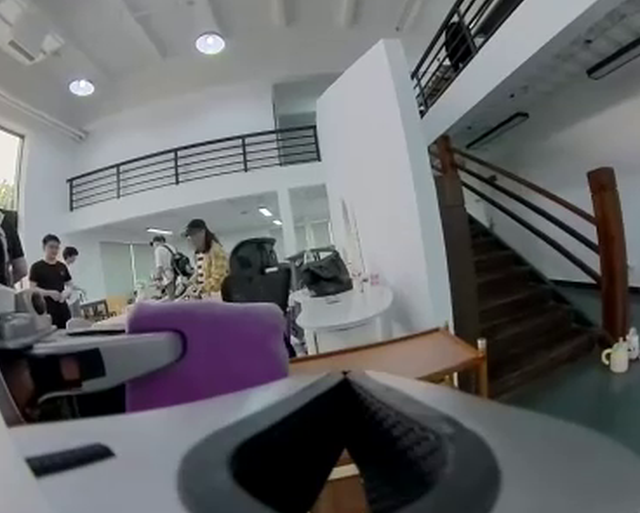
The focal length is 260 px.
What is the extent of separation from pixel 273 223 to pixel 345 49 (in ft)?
13.913

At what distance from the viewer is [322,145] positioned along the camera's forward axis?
13.710 feet

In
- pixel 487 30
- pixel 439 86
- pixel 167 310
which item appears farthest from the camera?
pixel 439 86

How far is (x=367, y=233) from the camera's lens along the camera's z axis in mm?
2007

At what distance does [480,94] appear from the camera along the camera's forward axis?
2.093m

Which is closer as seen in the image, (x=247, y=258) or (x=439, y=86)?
(x=247, y=258)

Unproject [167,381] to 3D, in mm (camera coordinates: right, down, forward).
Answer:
(-112, 92, 171)

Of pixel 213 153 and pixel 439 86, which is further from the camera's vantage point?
pixel 213 153

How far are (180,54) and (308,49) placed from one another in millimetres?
2826

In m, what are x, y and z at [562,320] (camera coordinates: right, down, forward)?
(1.762, 0.500, 1.448)

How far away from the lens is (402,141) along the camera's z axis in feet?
3.485

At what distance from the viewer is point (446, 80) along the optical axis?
2955 mm

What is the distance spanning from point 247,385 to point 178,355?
5.6 centimetres

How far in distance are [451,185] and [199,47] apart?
5052 mm

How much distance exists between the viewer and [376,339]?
109.0 cm

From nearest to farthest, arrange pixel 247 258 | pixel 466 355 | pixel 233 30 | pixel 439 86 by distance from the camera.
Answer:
1. pixel 466 355
2. pixel 247 258
3. pixel 439 86
4. pixel 233 30

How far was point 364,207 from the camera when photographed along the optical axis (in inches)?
79.79

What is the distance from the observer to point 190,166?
4770mm

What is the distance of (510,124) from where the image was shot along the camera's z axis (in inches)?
98.07

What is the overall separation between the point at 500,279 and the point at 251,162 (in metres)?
4.568

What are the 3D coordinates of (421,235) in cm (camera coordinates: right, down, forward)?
(42.4, -8.6, 104.0)

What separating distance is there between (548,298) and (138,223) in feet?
22.056
